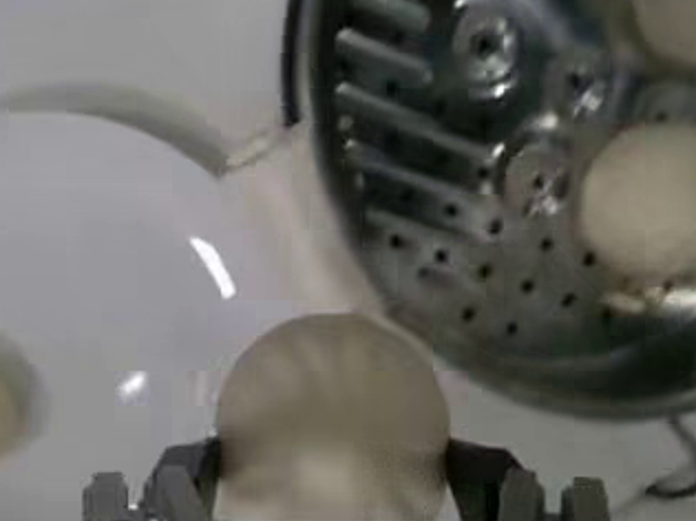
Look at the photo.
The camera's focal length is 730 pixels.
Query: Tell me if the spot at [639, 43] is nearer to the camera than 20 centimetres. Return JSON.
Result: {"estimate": false}
